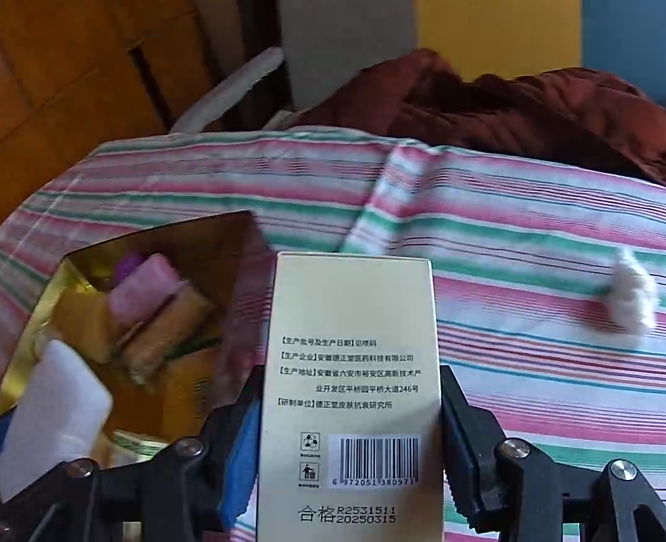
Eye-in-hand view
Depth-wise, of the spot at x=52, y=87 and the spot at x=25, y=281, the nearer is the spot at x=25, y=281.
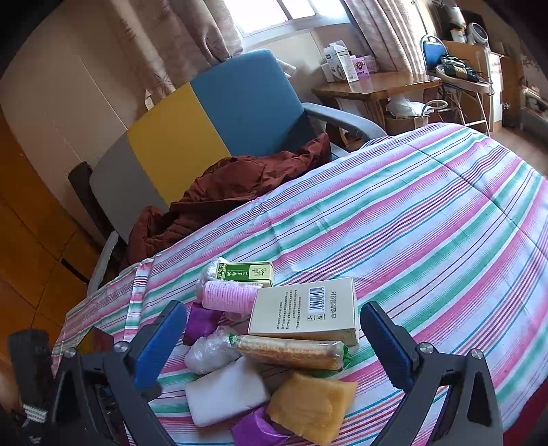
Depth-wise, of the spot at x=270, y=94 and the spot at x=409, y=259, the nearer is the spot at x=409, y=259.
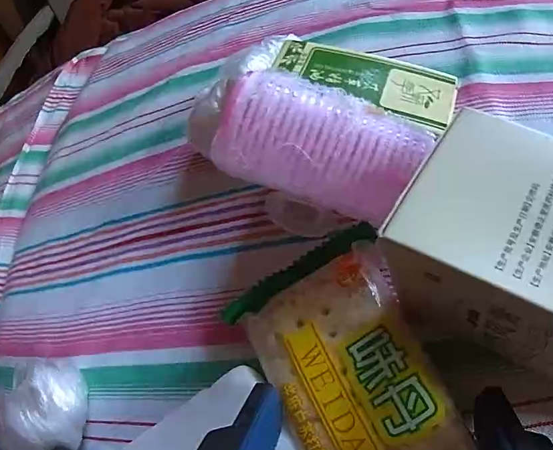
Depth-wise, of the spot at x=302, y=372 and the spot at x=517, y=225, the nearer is the spot at x=517, y=225.
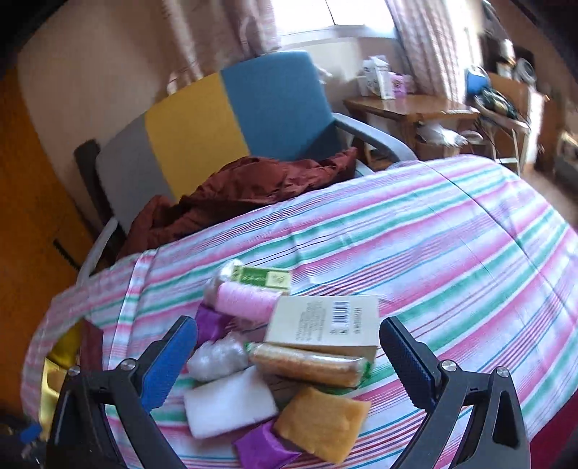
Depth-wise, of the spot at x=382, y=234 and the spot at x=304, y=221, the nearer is the spot at x=382, y=234.
